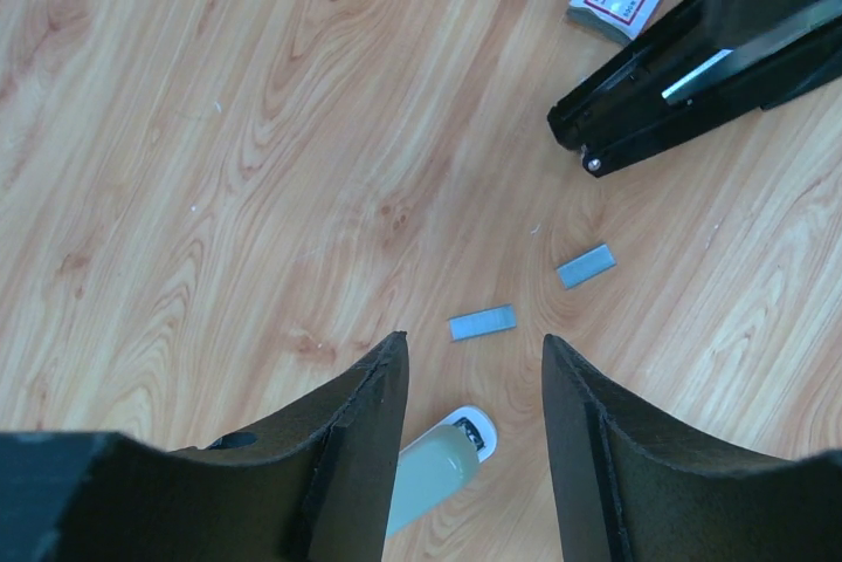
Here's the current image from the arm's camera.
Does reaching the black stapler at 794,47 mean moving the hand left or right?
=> Right
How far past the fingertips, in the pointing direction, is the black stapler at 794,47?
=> Approximately 0.12 metres
